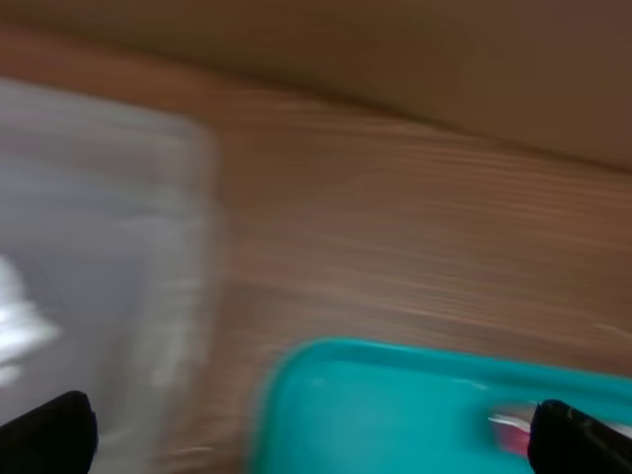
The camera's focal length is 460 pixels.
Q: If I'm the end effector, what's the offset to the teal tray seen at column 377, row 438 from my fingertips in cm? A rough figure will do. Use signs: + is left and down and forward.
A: -4, 16, 14
